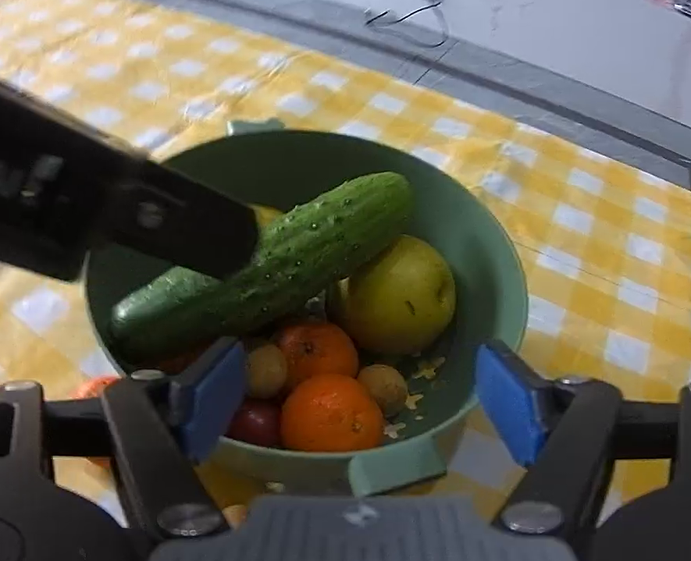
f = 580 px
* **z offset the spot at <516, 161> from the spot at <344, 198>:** 7.7 inches
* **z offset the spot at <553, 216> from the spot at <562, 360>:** 3.6 inches
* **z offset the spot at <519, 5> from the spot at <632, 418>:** 53.2 inches
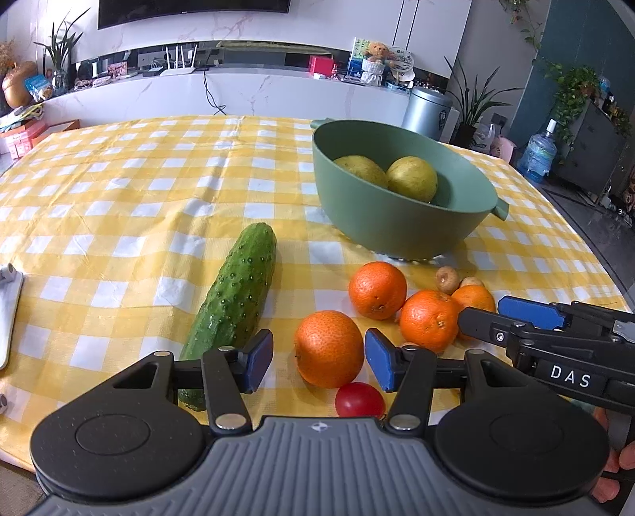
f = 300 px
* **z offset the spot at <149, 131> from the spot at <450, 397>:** 9.2 inches
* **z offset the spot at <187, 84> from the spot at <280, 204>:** 38.5 inches
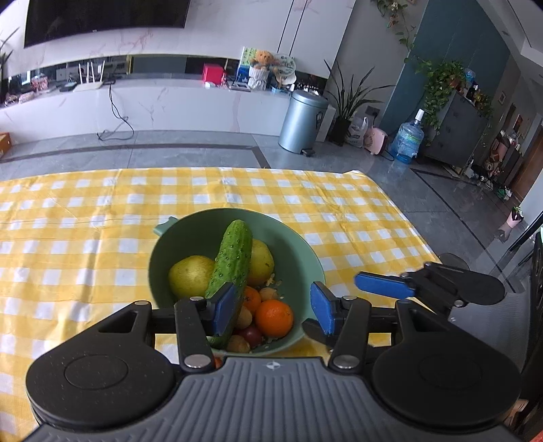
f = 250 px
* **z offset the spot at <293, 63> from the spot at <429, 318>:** 58.5 inches
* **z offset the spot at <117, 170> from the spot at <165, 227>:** 6.8 inches
